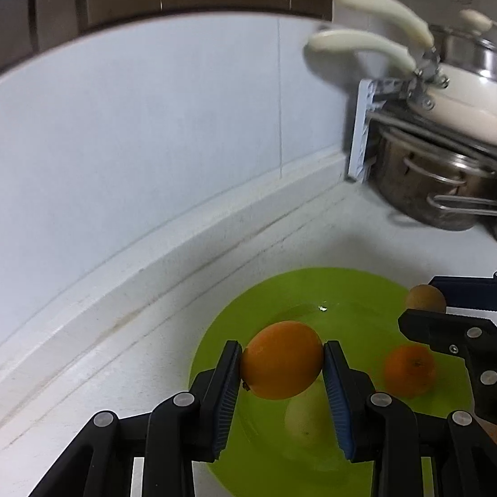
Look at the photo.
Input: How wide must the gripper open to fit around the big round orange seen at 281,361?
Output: 3.7cm.
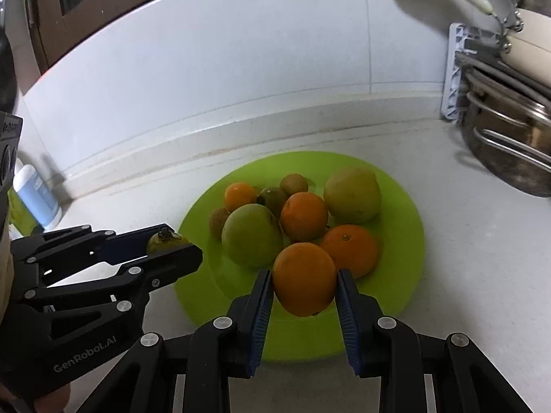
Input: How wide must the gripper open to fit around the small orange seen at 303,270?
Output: 2.8cm.
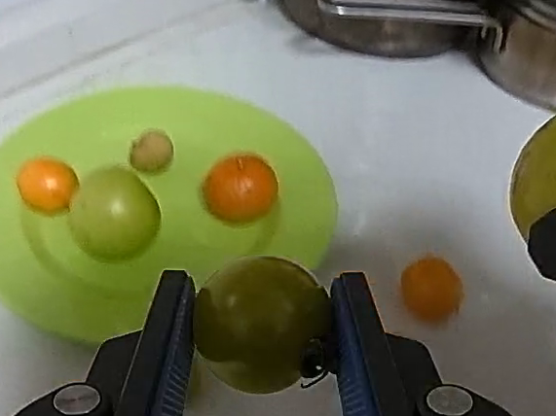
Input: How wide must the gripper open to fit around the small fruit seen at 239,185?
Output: 4.3cm.
